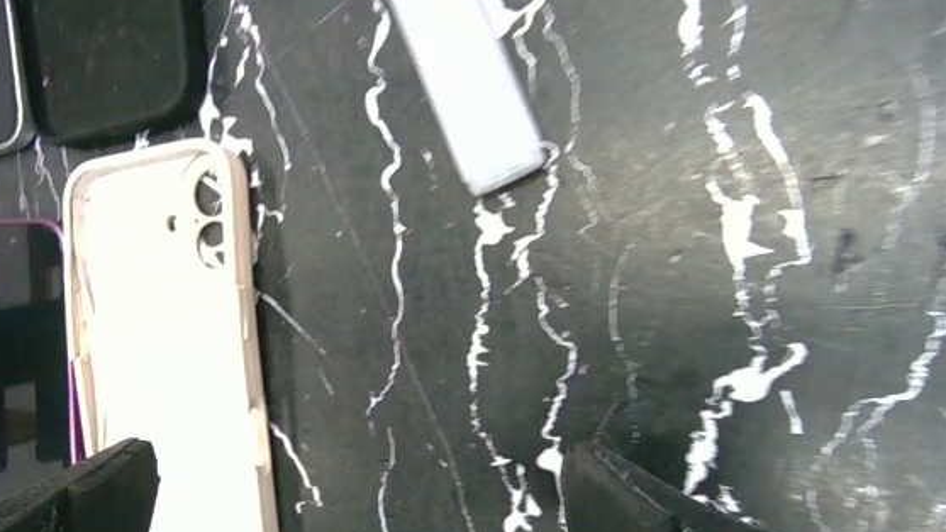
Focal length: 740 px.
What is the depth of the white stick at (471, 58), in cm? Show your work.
Actual size ≈ 2.3 cm
Endpoints: (421, 79), (501, 46)
Size in the image = √((501 − 421)² + (79 − 46)²) = 87 px
Distance from the camera = focal length × actual size / size in the image = 740 × 2.3 / 87 = 19.6 cm
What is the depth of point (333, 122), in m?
0.228
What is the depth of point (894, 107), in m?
0.169
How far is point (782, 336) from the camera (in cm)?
18.4
